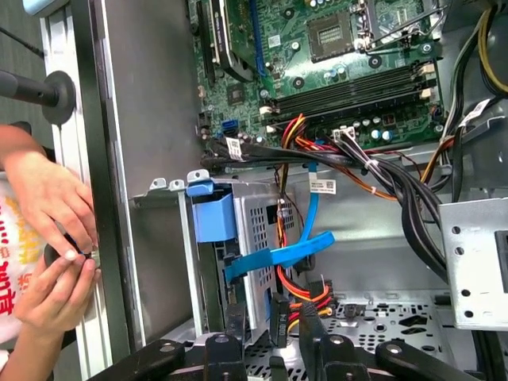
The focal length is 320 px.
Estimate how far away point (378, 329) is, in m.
0.254
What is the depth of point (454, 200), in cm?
20.8
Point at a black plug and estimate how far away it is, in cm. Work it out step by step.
Pixel: (279, 317)
Endpoints: (278, 348), (281, 295)
Span in pixels = √((281 − 278)² + (348 − 295)²) = 53 px
Actual span ≈ 2.6 cm
Depth = focal length × actual span / span in pixels = 320 × 2.6 / 53 = 15.7 cm
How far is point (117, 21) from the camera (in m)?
0.249
